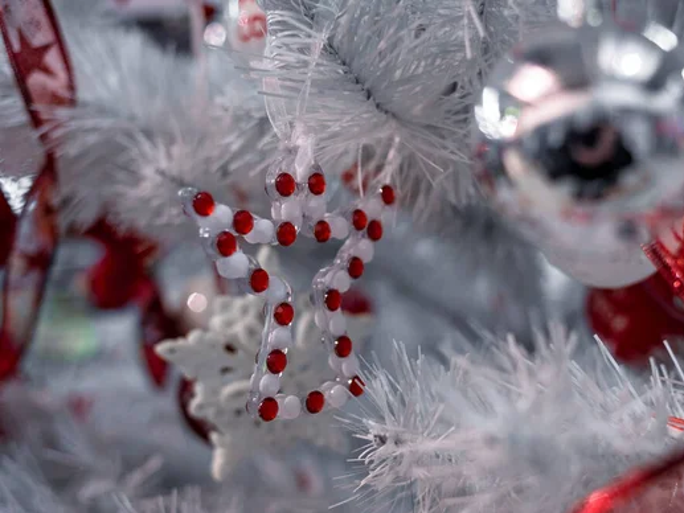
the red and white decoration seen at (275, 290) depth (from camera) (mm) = 356
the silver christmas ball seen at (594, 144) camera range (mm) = 290
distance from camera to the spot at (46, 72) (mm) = 413
